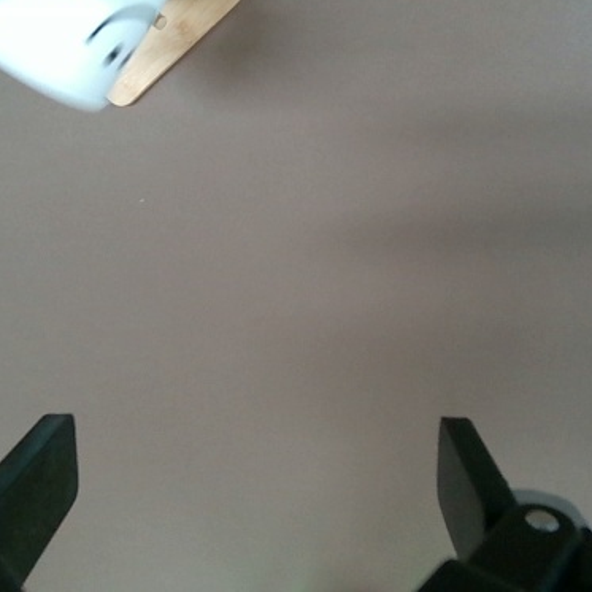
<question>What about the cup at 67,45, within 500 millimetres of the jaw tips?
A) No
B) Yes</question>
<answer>B</answer>
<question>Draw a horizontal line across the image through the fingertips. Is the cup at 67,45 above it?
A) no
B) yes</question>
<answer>B</answer>
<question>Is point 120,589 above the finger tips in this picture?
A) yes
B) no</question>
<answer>B</answer>
